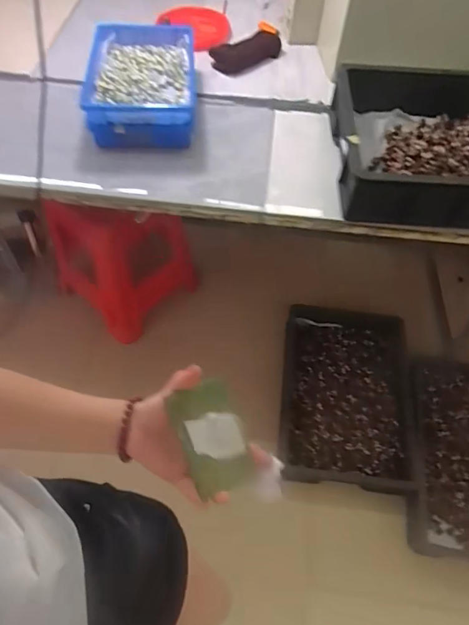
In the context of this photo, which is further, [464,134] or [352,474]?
[352,474]

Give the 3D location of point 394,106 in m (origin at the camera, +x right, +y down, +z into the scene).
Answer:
(0.405, -0.520, 1.129)

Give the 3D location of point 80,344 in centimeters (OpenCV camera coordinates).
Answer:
(-58.9, 12.3, 170.3)

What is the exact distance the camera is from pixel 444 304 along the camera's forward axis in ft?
6.616

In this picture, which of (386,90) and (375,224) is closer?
(375,224)

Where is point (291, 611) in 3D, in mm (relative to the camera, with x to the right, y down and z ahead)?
(165, 864, 1289)

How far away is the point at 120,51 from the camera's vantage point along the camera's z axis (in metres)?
1.062

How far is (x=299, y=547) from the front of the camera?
1.366m

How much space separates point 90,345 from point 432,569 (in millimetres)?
1334

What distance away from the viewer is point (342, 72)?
1069mm

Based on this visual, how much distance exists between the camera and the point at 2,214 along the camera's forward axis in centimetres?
146.7

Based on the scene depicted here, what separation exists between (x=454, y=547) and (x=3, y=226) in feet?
5.632

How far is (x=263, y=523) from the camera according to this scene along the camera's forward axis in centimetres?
140.9

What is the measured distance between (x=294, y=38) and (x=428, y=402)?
50.01 inches

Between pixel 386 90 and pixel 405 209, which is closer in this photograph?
pixel 405 209

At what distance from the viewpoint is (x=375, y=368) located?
4.930 feet

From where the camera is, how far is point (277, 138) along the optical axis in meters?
1.100

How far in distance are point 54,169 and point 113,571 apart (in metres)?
0.867

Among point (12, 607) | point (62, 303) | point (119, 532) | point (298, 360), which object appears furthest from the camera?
point (62, 303)

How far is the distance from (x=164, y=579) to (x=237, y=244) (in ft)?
4.297

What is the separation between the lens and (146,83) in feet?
3.273

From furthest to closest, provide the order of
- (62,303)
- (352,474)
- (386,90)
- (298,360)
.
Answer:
(62,303)
(298,360)
(352,474)
(386,90)

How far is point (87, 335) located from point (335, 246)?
103.0 centimetres
